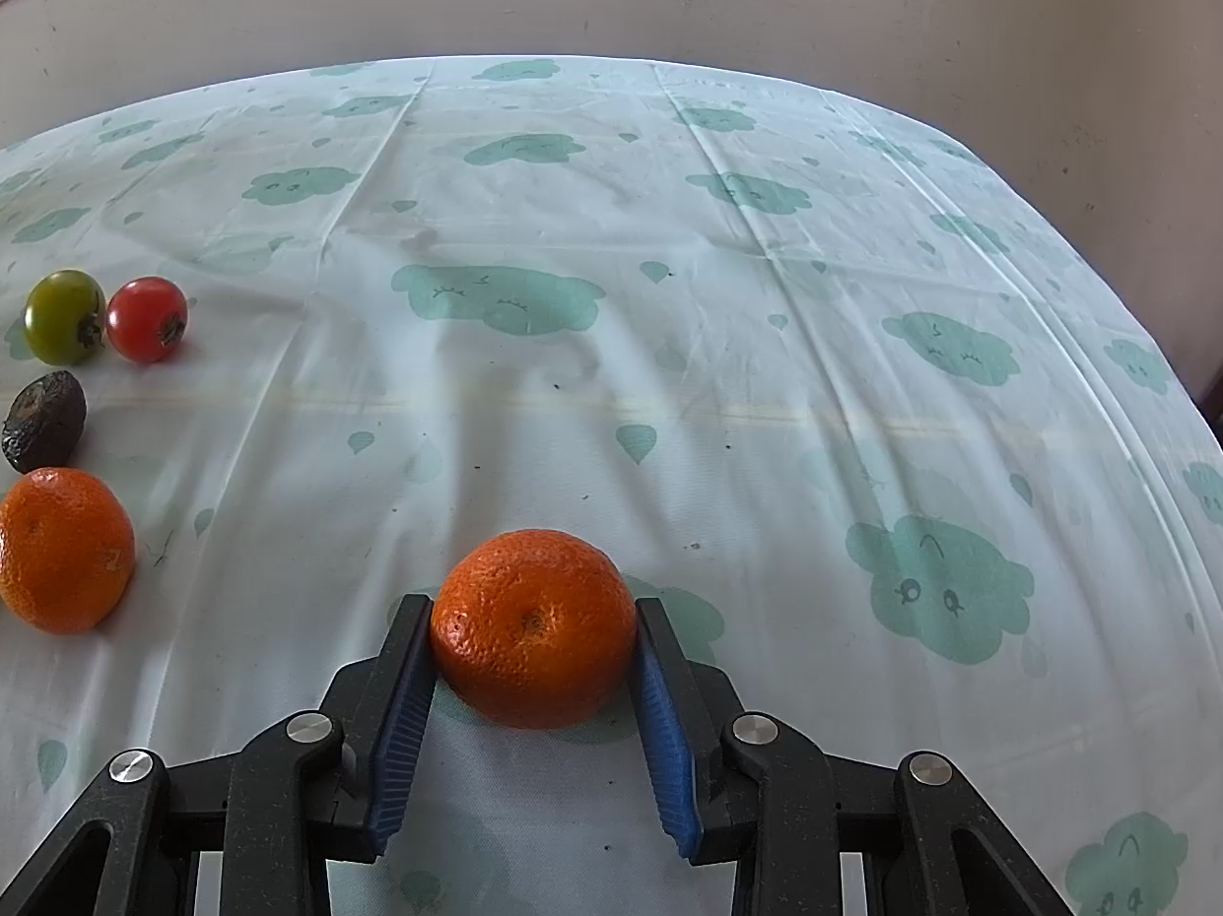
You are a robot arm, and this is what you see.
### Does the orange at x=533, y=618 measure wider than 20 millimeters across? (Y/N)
Y.

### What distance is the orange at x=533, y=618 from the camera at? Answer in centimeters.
Its depth is about 10.1 centimeters.

